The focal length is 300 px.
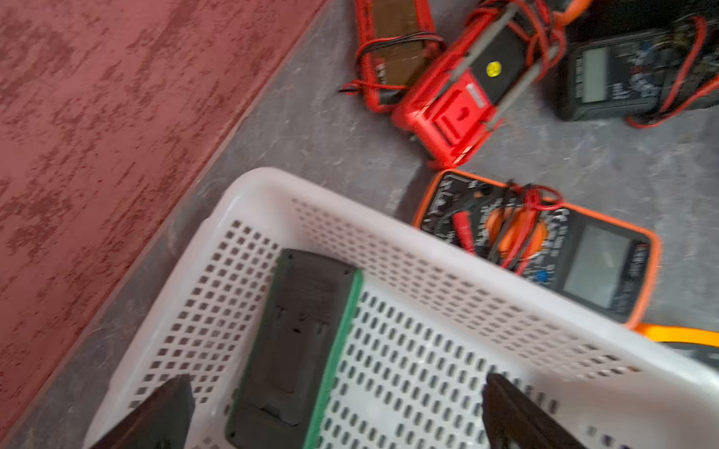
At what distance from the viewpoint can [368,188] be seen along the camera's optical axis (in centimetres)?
33.9

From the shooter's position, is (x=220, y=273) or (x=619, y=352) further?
(x=220, y=273)

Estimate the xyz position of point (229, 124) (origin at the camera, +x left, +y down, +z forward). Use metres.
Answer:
(0.186, -0.134, 0.412)

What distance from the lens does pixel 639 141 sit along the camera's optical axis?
12.08 inches

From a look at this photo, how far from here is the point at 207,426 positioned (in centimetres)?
26.7

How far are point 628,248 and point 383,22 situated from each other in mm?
313

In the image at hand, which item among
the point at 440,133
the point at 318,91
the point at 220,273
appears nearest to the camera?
the point at 220,273

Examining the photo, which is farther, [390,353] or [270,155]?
[270,155]

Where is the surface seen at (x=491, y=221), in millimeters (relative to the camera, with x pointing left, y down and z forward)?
(-111, -3, 267)

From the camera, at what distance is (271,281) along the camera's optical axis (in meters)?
0.304

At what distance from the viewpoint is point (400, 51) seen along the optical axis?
0.331 metres

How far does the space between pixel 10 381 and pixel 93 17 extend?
0.407 meters

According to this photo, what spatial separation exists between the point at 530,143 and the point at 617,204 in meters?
0.090

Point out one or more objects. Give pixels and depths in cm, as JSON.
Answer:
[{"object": "green-edged multimeter", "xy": [294, 362], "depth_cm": 26.0}, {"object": "basket", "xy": [271, 182], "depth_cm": 24.2}]

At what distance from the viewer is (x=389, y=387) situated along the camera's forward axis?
0.275 m

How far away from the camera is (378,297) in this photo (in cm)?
29.9

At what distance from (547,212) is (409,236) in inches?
5.09

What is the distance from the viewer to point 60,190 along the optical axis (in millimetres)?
281
